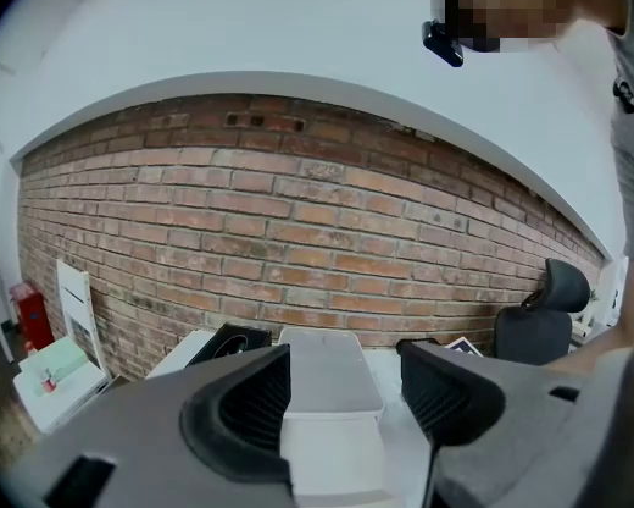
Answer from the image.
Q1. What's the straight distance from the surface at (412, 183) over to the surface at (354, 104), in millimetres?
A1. Around 266 millimeters.

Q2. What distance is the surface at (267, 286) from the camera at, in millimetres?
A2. Around 502 millimeters.

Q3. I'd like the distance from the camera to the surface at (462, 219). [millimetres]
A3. Around 473 millimeters.

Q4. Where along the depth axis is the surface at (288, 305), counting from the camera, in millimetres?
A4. Around 510 millimeters.

